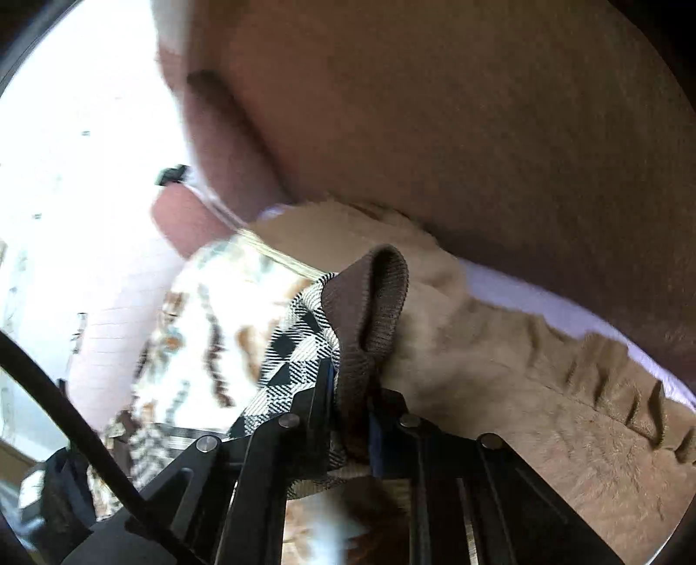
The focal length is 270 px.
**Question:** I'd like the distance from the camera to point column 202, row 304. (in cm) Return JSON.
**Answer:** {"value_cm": 43.1}

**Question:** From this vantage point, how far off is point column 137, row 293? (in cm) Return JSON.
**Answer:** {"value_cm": 46.2}

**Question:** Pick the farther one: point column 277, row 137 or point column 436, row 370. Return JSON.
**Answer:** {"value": "point column 277, row 137"}

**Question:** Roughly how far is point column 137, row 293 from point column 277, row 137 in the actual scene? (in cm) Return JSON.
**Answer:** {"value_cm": 43.8}

